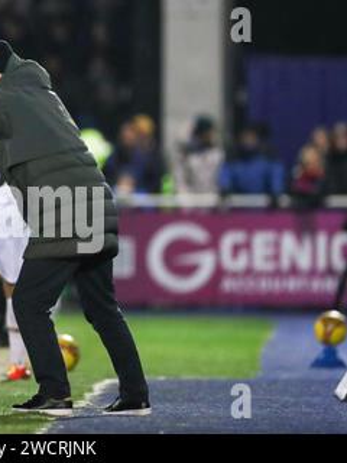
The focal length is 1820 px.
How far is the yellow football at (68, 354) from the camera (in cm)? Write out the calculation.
Opposite edges: (61, 333), (73, 370)
True size: about 29.7 cm
Size in the image = sqrt((73 - 61)^2 + (370 - 333)^2) = 39 px
Distance = focal length * true size / size in the image = 1820 * 29.7 / 39 = 1386.0 cm
